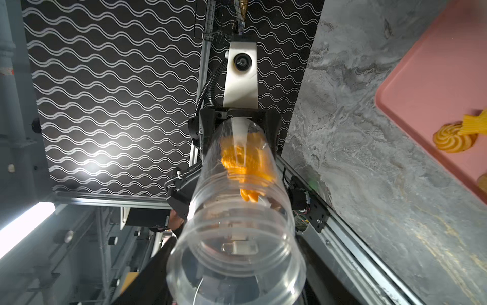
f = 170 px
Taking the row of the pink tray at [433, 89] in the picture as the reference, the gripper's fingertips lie below it.
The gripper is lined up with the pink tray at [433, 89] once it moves 32.7cm to the right and 4.4cm up.
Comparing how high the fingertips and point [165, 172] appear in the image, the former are lower.
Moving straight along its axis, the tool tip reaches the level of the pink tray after 23.4cm.
